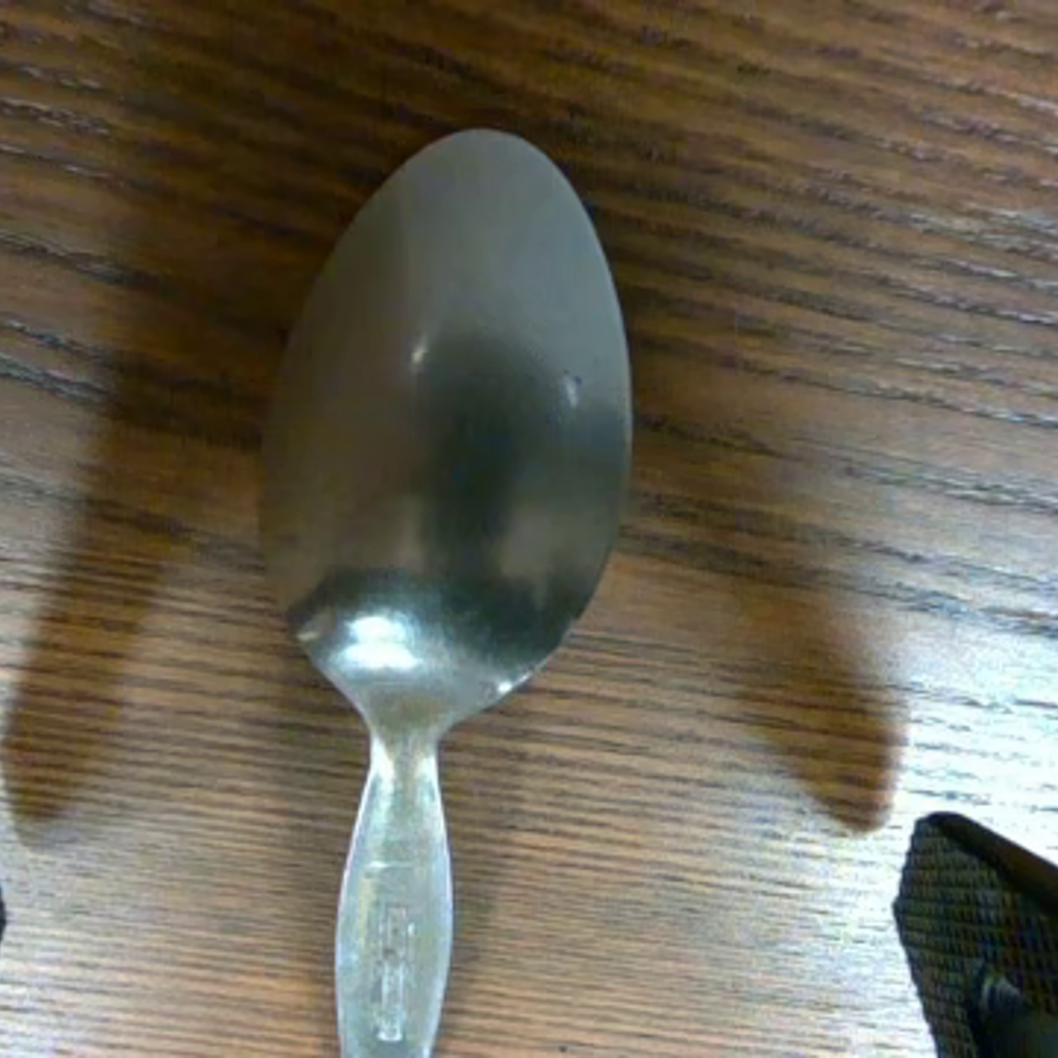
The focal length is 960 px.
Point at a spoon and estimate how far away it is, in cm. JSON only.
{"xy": [448, 412], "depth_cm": 6.8}
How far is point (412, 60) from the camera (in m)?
0.071
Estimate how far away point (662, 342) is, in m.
0.079
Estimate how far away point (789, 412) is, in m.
0.082
